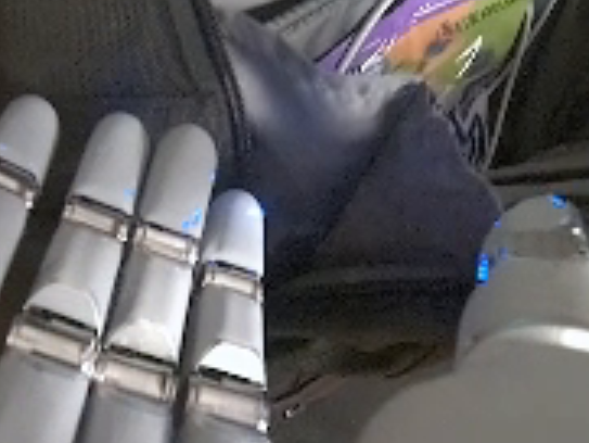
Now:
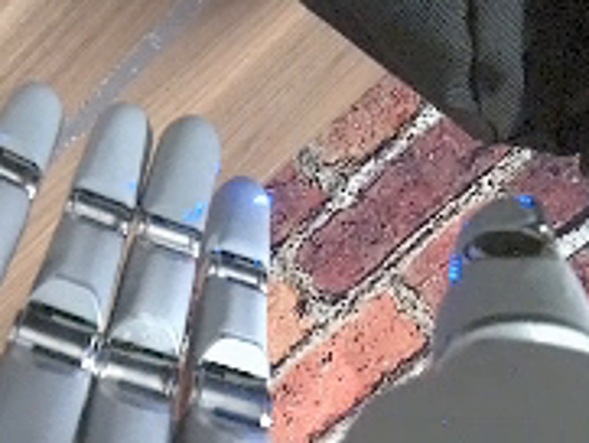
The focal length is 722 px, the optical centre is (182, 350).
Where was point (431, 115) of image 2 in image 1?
out of view
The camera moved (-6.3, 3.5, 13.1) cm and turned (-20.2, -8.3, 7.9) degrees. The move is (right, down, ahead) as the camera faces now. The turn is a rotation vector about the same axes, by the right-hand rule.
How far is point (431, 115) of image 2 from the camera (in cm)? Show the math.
Same point in image 1: out of view, so can't triangulate
Estimated depth ≈ 56.1 cm
